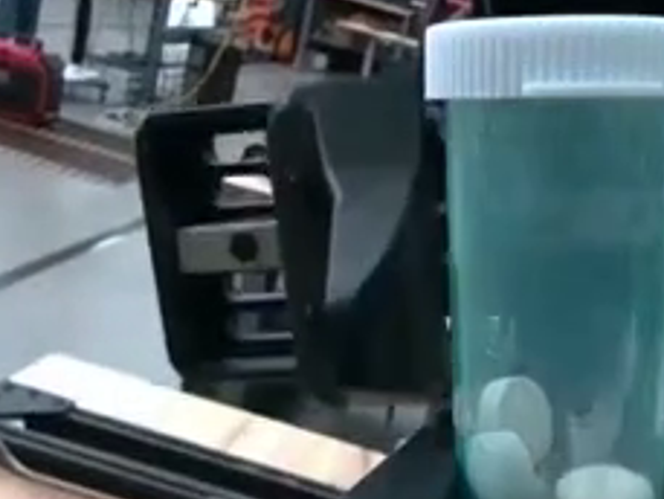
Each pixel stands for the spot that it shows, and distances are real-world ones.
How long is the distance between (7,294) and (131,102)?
2776mm

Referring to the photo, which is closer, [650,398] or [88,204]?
[650,398]

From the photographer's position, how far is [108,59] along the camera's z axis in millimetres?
5844

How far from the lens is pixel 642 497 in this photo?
0.090 m

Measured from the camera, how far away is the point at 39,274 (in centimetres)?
349.5

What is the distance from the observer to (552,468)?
0.090 meters

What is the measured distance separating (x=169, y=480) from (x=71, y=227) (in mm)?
3481

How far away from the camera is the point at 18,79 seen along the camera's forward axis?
17.354ft

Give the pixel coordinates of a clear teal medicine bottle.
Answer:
(561, 335)

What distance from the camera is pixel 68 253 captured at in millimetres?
3769

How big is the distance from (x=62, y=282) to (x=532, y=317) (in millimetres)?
3490

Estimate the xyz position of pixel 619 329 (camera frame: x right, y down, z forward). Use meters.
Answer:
(0.028, 0.008, 0.089)

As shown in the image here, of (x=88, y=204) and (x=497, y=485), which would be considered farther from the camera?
(x=88, y=204)

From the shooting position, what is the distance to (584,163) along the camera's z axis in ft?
0.283

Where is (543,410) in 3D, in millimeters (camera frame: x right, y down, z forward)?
(21, 16, 91)

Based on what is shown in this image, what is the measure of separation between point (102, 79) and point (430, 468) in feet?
19.566

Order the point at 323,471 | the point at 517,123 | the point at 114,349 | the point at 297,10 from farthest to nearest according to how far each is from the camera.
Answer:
1. the point at 297,10
2. the point at 114,349
3. the point at 323,471
4. the point at 517,123

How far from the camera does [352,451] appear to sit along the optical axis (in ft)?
2.610
